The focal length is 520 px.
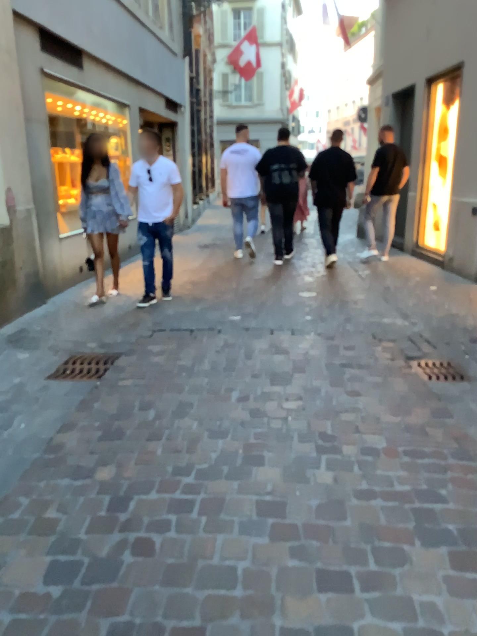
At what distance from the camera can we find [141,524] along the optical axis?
1.88 meters

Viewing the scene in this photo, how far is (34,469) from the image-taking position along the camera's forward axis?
2.31 meters

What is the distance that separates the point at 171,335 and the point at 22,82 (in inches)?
103

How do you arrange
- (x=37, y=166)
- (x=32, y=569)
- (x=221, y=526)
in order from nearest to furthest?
(x=32, y=569) → (x=221, y=526) → (x=37, y=166)

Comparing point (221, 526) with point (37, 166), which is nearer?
point (221, 526)

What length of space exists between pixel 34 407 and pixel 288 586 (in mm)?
1895

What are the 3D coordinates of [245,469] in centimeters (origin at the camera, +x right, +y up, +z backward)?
(4, -67, -221)

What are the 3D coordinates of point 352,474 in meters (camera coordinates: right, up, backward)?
(0.48, -0.68, -2.17)

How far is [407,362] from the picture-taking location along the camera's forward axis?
11.5ft

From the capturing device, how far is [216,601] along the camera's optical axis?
154cm

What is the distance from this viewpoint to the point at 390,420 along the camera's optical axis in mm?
2680

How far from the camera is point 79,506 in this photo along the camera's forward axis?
2.01 m

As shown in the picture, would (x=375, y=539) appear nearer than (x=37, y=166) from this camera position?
Yes

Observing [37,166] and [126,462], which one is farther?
[37,166]

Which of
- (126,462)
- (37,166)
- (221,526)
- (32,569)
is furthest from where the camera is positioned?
(37,166)

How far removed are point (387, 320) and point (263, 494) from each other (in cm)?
282

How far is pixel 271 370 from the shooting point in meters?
3.36

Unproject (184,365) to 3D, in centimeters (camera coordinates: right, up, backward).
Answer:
(-36, -36, -349)

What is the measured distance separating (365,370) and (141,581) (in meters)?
2.14

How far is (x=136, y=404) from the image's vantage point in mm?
2912

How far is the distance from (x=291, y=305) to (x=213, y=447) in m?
2.70

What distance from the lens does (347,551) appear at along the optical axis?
173 cm

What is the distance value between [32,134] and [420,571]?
4.66 m
